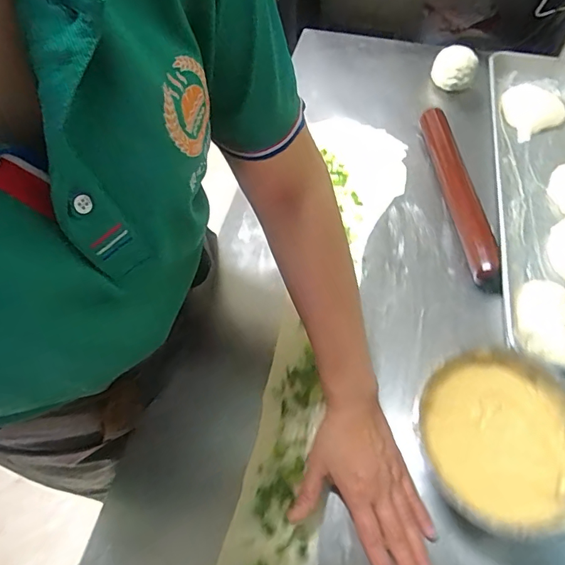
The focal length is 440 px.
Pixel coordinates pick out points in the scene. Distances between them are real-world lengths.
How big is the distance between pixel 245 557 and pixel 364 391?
0.186m

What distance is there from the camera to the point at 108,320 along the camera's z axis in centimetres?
27.4

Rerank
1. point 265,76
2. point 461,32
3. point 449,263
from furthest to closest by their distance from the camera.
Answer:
1. point 461,32
2. point 449,263
3. point 265,76

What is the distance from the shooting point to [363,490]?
1.352ft

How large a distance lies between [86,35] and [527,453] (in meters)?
0.473

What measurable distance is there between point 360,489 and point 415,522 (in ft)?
0.200

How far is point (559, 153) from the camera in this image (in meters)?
0.677

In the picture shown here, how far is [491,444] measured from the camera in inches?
16.66

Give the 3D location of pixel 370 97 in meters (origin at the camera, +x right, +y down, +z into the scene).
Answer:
(0.166, -0.346, 0.806)

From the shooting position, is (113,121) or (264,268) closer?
(113,121)

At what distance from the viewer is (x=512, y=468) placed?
411 mm

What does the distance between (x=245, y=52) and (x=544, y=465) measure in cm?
43.9

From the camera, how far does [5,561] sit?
4.015 feet

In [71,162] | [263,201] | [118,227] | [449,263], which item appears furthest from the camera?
[449,263]

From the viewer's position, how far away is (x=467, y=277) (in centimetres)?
56.6

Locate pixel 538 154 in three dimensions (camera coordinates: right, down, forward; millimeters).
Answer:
(410, -205, 682)

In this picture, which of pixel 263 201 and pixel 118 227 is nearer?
pixel 118 227

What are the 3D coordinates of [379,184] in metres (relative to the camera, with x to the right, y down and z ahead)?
(0.149, -0.150, 0.663)

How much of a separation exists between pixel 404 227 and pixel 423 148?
0.564 ft

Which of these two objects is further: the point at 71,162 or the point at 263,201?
the point at 263,201

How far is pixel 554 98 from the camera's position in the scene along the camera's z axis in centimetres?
74.5

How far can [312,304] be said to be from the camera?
0.402 m

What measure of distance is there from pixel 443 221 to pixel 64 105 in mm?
543
